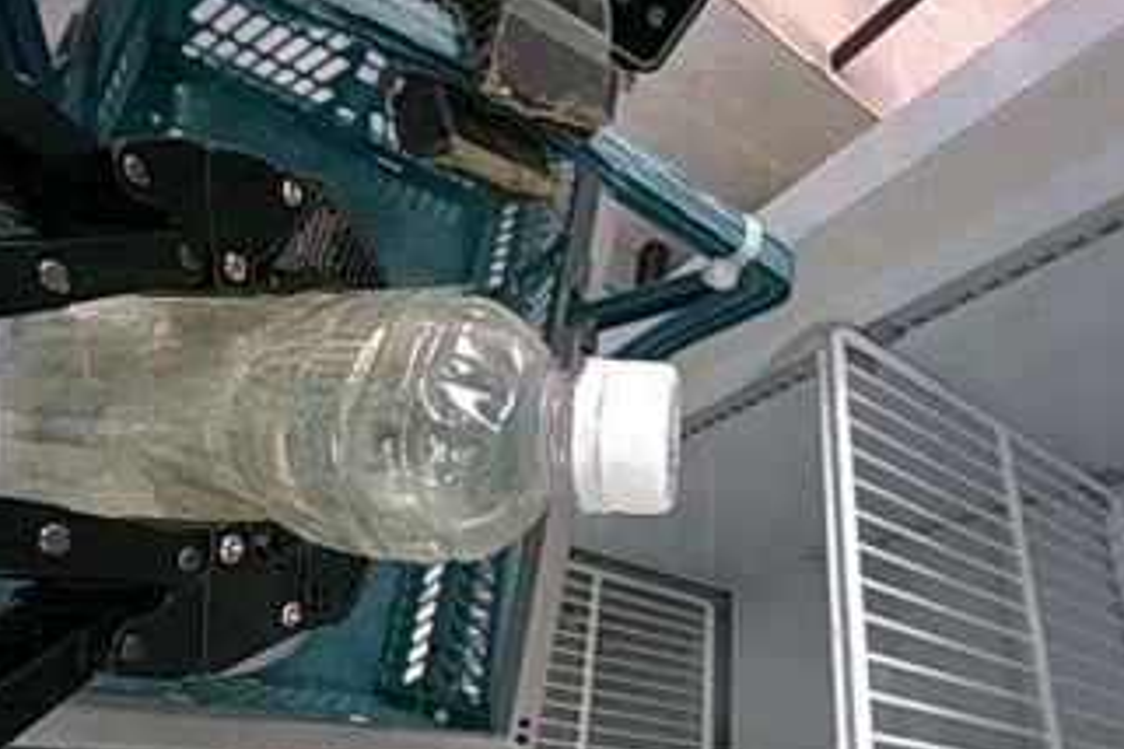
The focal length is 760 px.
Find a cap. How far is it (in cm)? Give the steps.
Pixel: (628, 439)
Edges: (622, 511), (629, 360)
Size in the image = sqrt((629 - 622)^2 + (511 - 360)^2) = 151 px
Real size: about 2.8 cm
Depth = focal length * real size / size in the image = 760 * 2.8 / 151 = 14.1 cm
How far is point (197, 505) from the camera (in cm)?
14.9
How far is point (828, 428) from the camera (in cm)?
39.0
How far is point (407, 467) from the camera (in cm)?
13.4
